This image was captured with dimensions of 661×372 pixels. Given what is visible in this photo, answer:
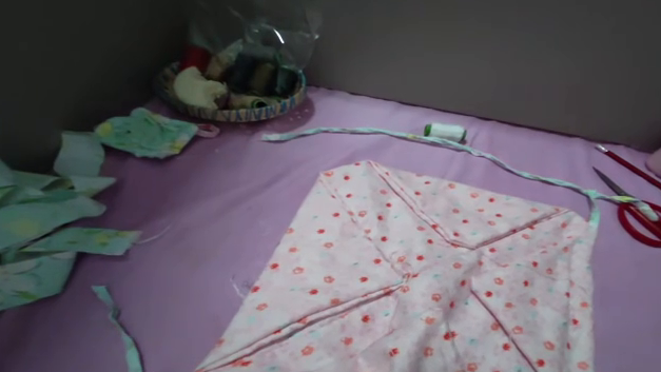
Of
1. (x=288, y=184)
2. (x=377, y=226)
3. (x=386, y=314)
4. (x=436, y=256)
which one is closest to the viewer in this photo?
(x=386, y=314)

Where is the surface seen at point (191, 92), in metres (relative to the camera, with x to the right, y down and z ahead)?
(-0.150, -0.133, 0.426)

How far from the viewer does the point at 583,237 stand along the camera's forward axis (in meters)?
0.312

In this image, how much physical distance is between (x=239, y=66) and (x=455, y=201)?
355mm

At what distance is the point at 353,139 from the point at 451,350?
33.8 centimetres

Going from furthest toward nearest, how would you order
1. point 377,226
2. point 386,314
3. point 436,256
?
1. point 377,226
2. point 436,256
3. point 386,314

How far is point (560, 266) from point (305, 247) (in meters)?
0.254

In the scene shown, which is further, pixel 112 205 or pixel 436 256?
pixel 112 205

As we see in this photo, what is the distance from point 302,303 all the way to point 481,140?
379 mm

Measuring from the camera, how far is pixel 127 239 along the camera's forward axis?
30.6 centimetres

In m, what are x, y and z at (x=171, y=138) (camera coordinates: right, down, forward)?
(-0.169, -0.065, 0.410)

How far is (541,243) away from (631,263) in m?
0.116

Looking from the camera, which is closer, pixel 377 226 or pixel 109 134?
pixel 377 226

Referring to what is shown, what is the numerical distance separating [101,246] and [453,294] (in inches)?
11.62

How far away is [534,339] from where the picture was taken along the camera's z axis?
8.66 inches

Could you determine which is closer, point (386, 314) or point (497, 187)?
point (386, 314)

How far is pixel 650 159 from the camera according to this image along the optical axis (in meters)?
0.440

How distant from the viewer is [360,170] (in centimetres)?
38.0

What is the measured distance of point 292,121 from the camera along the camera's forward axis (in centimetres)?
47.2

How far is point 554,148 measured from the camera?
1.492 ft

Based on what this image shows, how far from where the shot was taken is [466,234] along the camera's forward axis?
30.2cm

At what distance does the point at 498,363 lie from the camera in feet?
0.699

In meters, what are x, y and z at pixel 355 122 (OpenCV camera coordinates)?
(0.038, -0.114, 0.477)
